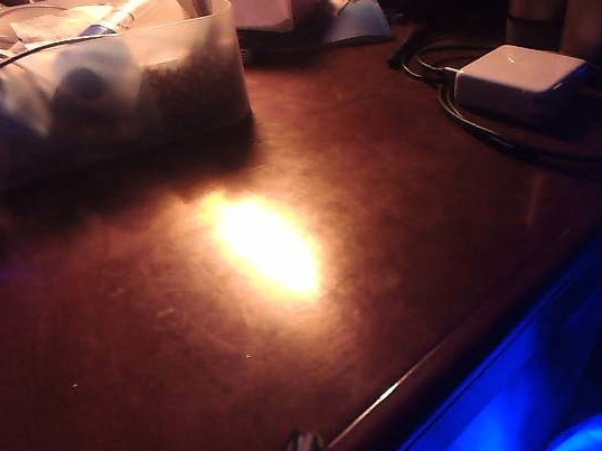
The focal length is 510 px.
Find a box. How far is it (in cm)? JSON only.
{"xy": [88, 102], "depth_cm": 35.9}
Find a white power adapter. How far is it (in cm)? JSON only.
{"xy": [516, 83], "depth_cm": 38.9}
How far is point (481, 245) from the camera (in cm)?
28.6
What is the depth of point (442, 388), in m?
0.220
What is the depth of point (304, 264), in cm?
27.9
